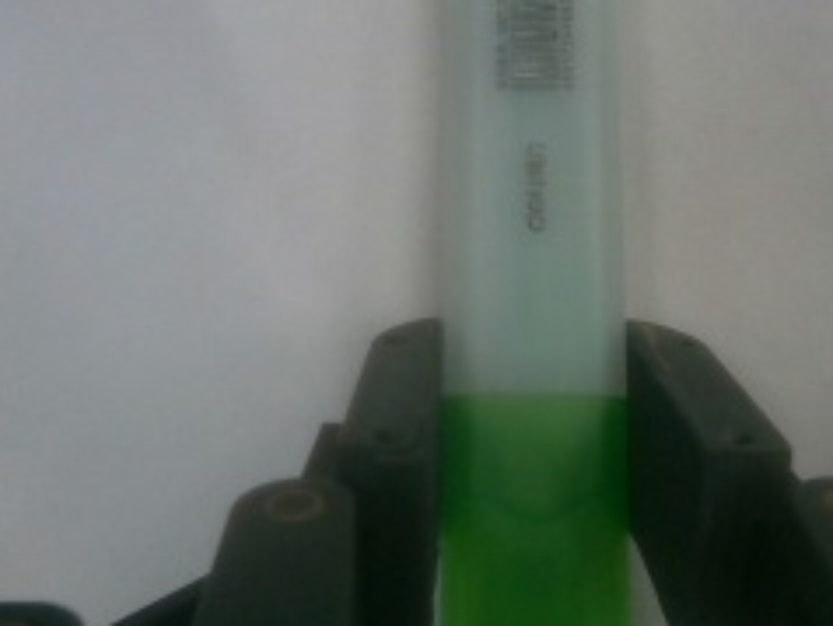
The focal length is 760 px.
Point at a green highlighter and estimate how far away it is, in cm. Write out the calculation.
Position in the image: (533, 599)
Edge pixels: (446, 316), (621, 316)
Size in pixels = 621 - 446 = 175 px
Real size ≈ 1.9 cm
Distance from the camera = focal length × real size / size in pixels = 760 × 1.9 / 175 = 8.3 cm
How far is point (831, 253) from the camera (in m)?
0.116
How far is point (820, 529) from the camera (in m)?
0.062
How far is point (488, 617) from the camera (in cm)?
7.8
